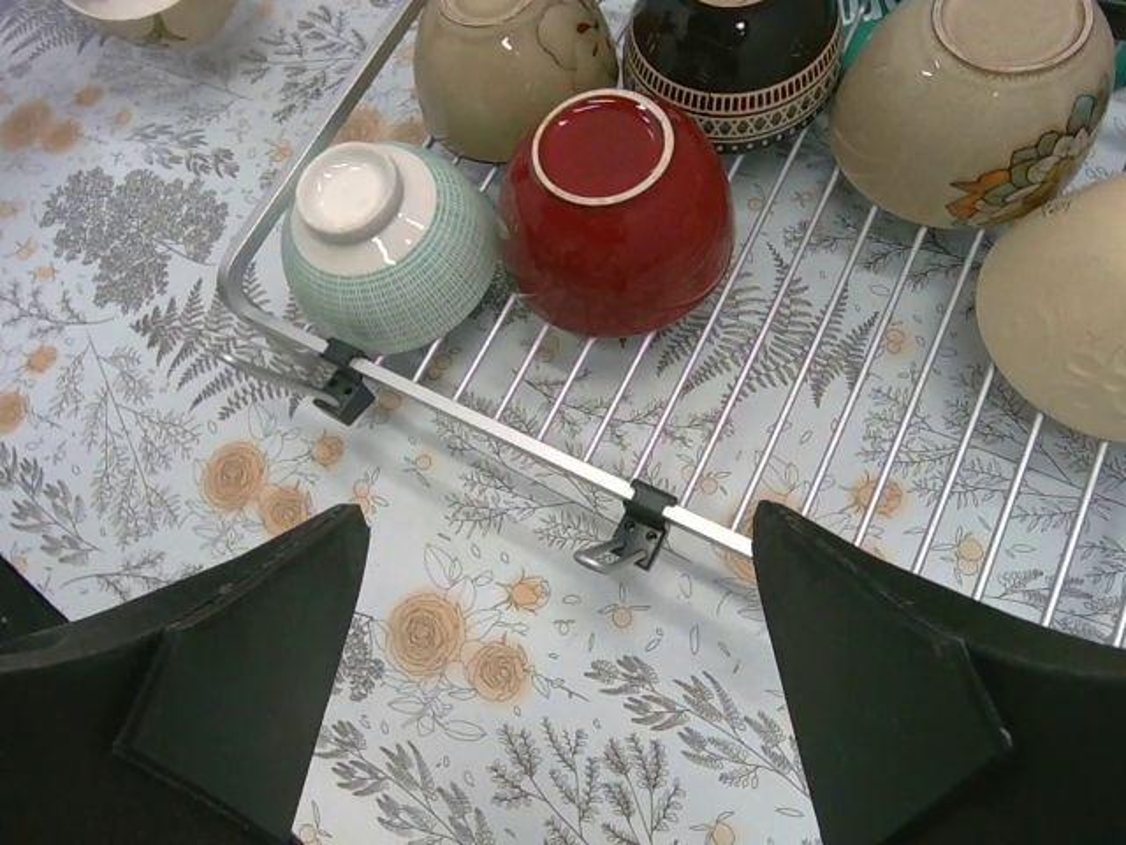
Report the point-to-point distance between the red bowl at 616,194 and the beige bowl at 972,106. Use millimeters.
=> 145 millimeters
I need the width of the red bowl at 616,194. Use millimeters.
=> Maybe 103 millimeters.
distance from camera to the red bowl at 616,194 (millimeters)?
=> 275 millimeters or so.
